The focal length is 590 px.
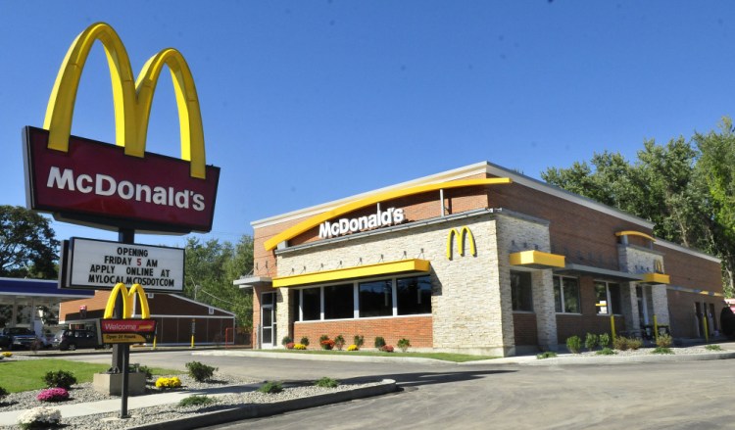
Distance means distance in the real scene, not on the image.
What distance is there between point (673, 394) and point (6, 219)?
8083cm

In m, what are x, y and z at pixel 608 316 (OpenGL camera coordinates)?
(12.61, -5.34, -30.80)

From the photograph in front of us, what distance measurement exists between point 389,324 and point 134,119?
16.0 metres

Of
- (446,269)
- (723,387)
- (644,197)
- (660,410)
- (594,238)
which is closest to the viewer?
(660,410)

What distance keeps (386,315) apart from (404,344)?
193cm

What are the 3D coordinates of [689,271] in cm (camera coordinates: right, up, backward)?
(2363, -417, -4312)

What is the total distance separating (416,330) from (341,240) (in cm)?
656

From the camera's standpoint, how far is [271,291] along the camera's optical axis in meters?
34.3

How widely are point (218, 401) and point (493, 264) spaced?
558 inches

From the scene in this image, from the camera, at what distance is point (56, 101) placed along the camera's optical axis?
1294 cm

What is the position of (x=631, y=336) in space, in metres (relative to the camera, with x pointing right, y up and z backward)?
(13.69, -6.30, -30.45)

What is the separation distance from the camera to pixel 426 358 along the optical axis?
20562 mm

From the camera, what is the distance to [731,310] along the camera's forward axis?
38188 mm

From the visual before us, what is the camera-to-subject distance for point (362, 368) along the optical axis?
19031 millimetres

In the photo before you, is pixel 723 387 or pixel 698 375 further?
pixel 698 375

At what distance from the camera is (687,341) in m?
32.8

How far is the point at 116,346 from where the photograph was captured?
14.1 m

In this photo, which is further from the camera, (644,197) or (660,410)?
(644,197)

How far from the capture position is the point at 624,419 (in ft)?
28.1

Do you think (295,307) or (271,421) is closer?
(271,421)

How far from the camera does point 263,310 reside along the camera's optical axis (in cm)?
3491

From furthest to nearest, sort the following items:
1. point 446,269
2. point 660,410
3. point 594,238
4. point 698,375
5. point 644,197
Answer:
point 644,197
point 594,238
point 446,269
point 698,375
point 660,410

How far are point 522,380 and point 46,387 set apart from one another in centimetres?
1186
